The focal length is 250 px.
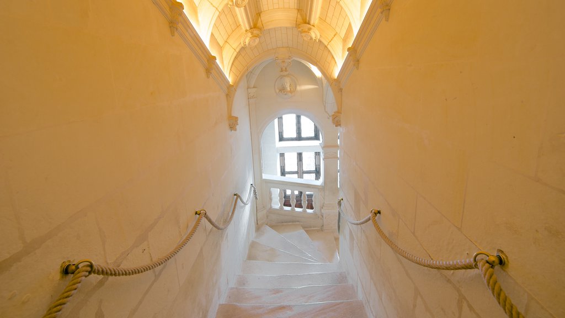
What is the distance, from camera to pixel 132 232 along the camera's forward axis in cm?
125

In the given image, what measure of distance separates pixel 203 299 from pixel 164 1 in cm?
230

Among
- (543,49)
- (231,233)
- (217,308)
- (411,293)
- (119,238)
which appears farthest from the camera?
(231,233)

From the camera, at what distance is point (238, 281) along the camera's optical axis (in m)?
3.46

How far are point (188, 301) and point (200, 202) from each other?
0.76 meters

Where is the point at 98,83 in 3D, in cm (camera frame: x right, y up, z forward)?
(-76, 31, 105)

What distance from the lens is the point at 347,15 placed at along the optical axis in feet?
8.54

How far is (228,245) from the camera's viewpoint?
3230 mm

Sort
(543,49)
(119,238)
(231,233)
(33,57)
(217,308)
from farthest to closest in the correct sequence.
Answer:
(231,233) > (217,308) > (119,238) > (33,57) > (543,49)

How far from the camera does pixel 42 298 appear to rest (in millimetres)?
775

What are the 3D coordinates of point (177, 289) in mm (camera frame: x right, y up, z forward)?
(-712, -885, 1730)

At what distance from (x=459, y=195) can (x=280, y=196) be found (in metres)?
5.75

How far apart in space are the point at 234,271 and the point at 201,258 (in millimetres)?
1440

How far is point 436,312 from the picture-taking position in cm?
125

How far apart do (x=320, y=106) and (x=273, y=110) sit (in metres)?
1.18

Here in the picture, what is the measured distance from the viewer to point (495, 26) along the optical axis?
31.2 inches

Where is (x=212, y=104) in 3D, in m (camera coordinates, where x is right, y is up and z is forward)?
(-0.80, 0.63, 2.91)

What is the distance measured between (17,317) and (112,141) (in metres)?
0.67

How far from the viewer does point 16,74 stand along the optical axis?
0.72 meters

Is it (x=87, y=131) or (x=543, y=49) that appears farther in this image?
(x=87, y=131)

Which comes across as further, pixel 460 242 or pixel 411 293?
pixel 411 293

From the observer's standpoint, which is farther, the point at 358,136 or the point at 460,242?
the point at 358,136

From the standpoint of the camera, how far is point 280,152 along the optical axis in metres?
10.2
